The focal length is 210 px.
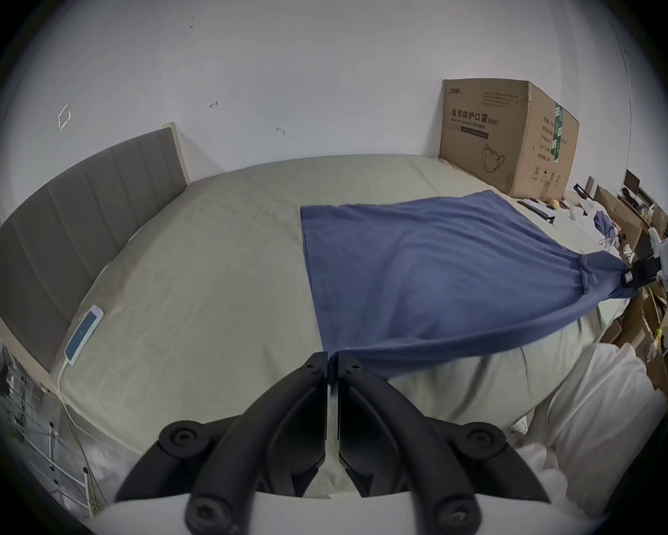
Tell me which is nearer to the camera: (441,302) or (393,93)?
(441,302)

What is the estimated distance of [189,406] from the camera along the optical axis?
0.171m

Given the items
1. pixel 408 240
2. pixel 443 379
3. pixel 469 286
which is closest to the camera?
pixel 443 379

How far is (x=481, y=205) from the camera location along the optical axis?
1.571ft

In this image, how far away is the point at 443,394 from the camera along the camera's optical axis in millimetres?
179

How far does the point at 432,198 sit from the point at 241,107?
1.002m

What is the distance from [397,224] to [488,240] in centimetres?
20.3

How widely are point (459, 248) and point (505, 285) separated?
0.374 feet

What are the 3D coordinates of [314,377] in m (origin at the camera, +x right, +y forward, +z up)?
(-0.009, 0.084, -0.048)

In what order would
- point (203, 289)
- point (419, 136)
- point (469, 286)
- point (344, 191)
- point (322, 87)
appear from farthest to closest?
point (419, 136) → point (322, 87) → point (344, 191) → point (203, 289) → point (469, 286)

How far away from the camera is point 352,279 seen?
0.314m

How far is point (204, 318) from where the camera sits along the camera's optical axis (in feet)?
0.886

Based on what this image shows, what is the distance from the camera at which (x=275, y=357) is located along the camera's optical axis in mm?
228

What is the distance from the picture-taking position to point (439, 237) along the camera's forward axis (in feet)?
1.243

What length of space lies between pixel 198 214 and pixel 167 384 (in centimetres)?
54.3

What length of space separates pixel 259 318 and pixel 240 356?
6.0cm

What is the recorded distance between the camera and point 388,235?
1.275ft

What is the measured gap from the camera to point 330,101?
0.841m

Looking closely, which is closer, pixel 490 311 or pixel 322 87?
pixel 490 311

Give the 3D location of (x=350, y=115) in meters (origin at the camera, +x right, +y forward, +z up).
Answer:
(0.088, 0.899, 0.788)

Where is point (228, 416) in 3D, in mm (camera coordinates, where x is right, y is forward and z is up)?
(-113, 170, -161)

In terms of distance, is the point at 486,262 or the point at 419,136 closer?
the point at 486,262

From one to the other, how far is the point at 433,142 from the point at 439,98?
286mm
